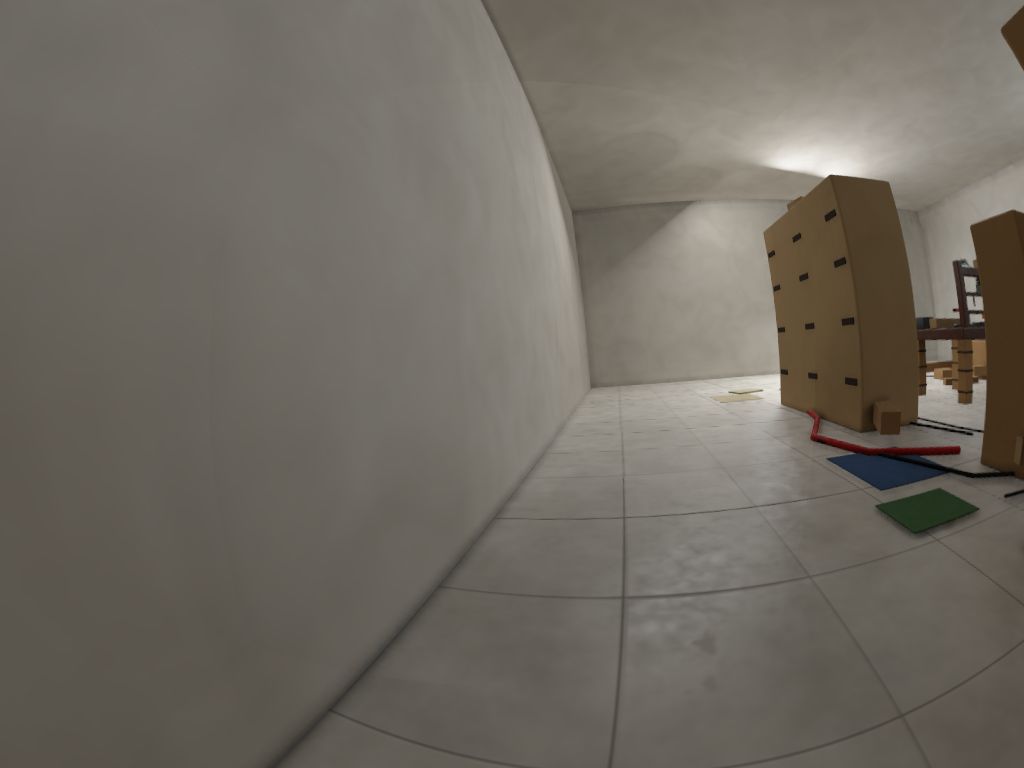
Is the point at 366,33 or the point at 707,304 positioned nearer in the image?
the point at 366,33

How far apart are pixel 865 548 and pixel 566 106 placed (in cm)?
343.4

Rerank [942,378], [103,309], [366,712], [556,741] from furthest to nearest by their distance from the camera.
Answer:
[942,378] > [366,712] > [556,741] > [103,309]

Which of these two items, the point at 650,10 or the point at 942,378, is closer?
the point at 650,10

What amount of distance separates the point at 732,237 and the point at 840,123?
2.505 m

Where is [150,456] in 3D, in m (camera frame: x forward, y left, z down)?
(0.246, 0.341, 0.068)

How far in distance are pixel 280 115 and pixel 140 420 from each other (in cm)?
44.9

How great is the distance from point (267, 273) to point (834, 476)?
159.9cm

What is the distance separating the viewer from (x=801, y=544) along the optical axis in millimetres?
671

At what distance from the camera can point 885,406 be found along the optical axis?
1.165 metres

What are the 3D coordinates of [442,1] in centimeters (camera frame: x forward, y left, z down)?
(92.8, 26.3, -144.9)

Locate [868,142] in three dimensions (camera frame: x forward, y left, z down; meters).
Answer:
(2.290, -3.884, -2.631)

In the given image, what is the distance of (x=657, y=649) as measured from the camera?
1.605 ft

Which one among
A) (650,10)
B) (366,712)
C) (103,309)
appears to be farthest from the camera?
(650,10)

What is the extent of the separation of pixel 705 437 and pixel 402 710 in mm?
1851

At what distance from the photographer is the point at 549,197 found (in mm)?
3030

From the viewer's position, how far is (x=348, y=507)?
0.534 m

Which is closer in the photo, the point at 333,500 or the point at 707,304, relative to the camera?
the point at 333,500

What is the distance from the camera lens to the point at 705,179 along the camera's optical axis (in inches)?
157.36

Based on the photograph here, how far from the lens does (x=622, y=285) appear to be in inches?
202.09

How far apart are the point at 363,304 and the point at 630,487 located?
1072 mm

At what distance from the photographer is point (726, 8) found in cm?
129.7

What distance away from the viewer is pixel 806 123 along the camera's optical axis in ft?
7.735
